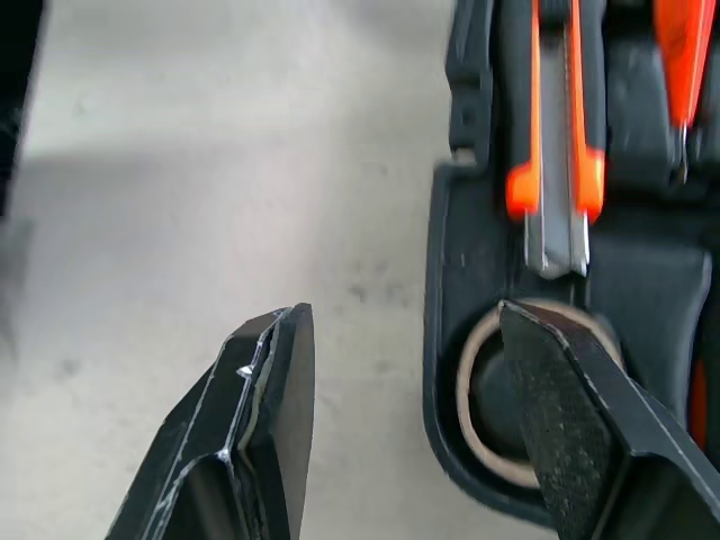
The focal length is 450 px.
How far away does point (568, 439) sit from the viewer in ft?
0.229

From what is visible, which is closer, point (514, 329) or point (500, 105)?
point (514, 329)

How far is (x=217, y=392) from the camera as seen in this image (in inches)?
2.59

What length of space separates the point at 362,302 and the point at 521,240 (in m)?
0.062

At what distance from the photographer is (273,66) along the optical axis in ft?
0.703

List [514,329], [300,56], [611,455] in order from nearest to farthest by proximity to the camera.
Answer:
[611,455] < [514,329] < [300,56]

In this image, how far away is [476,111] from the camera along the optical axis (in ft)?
0.496

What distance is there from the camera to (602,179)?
0.452 feet

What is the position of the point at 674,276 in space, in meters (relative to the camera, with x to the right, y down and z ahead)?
(0.096, 0.001, 0.131)

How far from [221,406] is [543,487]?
0.059 m

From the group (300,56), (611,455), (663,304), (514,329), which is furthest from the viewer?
(300,56)

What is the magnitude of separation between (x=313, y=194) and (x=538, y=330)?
0.127m

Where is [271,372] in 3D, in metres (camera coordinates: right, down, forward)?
(-0.013, 0.016, 0.069)

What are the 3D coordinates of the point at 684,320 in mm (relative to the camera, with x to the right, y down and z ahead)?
(97, 14, 128)

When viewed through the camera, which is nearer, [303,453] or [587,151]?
[303,453]

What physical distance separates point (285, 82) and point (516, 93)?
11.1cm

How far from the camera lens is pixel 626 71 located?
147 mm

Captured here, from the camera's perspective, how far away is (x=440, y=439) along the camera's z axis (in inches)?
4.95

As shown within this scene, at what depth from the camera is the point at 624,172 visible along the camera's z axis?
0.460 ft

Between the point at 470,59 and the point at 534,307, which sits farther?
the point at 470,59

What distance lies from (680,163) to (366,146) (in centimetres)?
11.1

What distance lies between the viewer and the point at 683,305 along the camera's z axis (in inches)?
5.08

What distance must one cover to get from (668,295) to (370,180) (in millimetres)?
111
